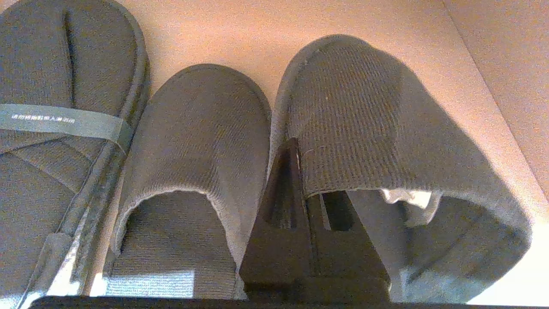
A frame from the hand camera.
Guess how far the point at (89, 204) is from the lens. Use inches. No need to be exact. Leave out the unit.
8

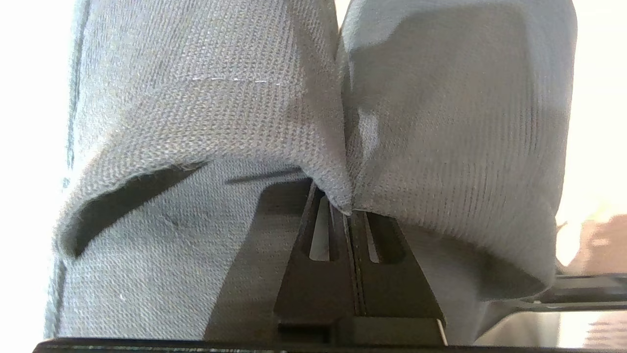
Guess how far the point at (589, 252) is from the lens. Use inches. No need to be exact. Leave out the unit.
25

